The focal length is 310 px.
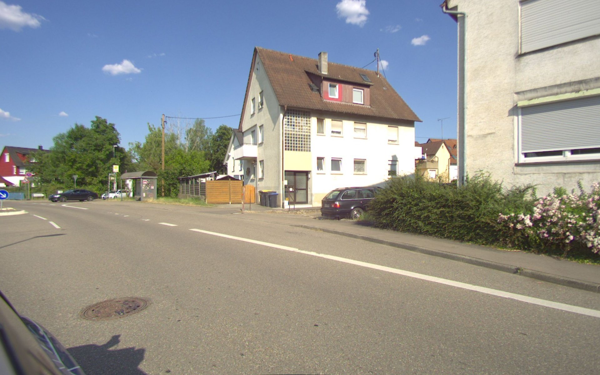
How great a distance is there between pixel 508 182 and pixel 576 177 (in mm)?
1311

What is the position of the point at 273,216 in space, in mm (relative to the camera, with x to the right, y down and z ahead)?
(-957, 1301, 13899)

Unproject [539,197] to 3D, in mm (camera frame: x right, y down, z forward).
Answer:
(6082, 275, 7755)

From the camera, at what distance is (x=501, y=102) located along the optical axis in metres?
8.38

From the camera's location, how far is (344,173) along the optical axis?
22890 mm

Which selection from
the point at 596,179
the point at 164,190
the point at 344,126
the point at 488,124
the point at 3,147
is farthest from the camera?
the point at 3,147

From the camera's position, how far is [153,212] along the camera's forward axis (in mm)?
17120

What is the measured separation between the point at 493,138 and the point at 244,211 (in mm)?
11545

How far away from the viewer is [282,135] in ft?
68.1

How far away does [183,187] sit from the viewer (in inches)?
1235

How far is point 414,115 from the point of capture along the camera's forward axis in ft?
83.5

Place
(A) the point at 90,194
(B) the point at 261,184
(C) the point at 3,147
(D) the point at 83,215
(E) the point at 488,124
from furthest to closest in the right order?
(C) the point at 3,147 → (A) the point at 90,194 → (B) the point at 261,184 → (D) the point at 83,215 → (E) the point at 488,124

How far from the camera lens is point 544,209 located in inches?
245

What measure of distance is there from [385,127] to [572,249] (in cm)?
1974

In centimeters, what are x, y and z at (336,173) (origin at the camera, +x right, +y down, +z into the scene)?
(298, -89, 2261)

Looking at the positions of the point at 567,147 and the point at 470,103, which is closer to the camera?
the point at 567,147

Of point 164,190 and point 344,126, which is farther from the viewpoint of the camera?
point 164,190

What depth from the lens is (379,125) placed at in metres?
24.3

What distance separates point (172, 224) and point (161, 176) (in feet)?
75.3

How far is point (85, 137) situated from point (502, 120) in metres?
55.0

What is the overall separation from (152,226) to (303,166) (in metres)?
12.1

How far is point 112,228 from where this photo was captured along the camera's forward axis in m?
11.0

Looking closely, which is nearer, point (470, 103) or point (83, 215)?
point (470, 103)
